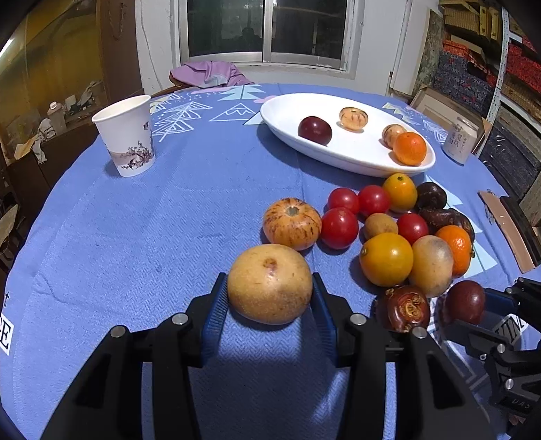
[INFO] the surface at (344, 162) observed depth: 18.9 cm
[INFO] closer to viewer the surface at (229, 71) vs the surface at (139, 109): The surface at (139, 109)
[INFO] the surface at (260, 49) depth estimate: 106.2 cm
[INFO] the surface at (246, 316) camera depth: 9.9 cm
